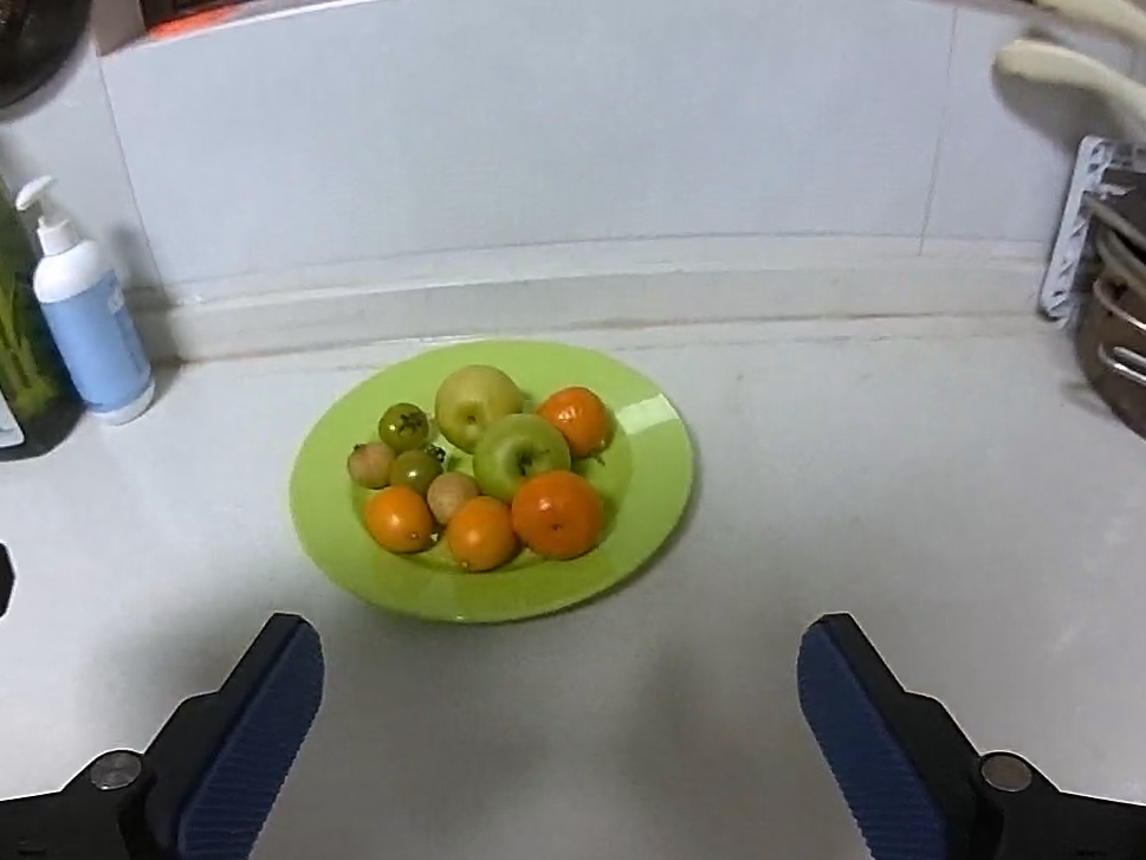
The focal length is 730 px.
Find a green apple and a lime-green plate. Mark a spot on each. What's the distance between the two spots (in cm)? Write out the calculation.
Green apple: at (522, 452), depth ≈ 35.6 cm
Lime-green plate: at (646, 505), depth ≈ 36.5 cm
Offset across the image ≈ 6.8 cm
Depth offset = 36.5 - 35.6 = 0.9 cm
Straight-line distance = sqrt(offset across the image^2 + depth offset^2) = sqrt(6.8^2 + 0.9^2) = 6.9 cm
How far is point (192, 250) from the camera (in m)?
0.485
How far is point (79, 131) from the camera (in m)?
0.415
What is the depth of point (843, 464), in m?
0.403
